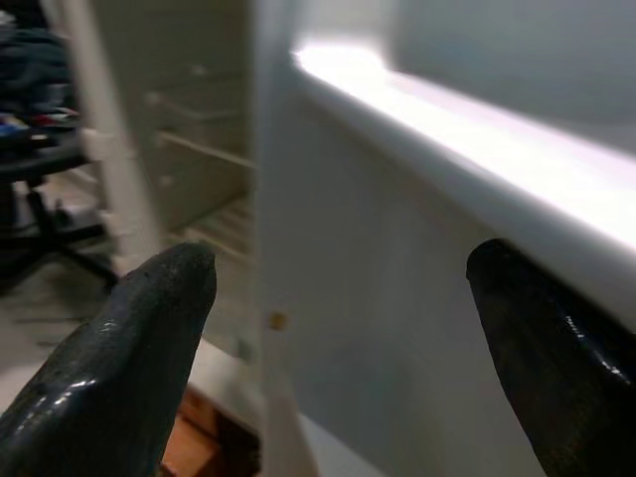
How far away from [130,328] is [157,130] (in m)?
0.592

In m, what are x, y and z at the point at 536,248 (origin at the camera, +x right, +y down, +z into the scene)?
(0.041, 0.003, 0.074)

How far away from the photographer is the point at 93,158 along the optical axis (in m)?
0.550

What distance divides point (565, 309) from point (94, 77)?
577mm

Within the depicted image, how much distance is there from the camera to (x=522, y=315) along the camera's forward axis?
74 millimetres

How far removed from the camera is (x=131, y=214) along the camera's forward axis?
0.614m

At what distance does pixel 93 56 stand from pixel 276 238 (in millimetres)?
432

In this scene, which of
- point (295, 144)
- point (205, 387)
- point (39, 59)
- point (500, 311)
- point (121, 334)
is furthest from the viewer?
point (39, 59)

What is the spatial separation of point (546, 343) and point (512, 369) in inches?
0.52

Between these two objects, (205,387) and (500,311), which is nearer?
(500,311)

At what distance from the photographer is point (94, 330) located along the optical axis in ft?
0.198

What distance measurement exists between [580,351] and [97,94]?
0.586 m

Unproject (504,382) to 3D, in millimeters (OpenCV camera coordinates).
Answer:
(39, 30, 82)

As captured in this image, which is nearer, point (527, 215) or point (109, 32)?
point (527, 215)

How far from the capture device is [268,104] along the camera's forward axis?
0.576 feet

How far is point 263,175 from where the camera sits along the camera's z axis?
7.75 inches

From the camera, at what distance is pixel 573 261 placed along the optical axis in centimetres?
6.6

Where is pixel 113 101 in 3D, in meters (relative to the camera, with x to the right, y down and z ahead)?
(-0.263, -0.177, 0.530)

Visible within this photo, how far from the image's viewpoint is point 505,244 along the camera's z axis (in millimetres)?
86

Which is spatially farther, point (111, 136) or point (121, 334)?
point (111, 136)

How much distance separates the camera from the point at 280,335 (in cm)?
25.3

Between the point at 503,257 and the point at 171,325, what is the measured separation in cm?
6.7

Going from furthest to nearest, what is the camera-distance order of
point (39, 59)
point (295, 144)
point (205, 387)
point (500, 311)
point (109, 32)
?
1. point (39, 59)
2. point (205, 387)
3. point (109, 32)
4. point (295, 144)
5. point (500, 311)
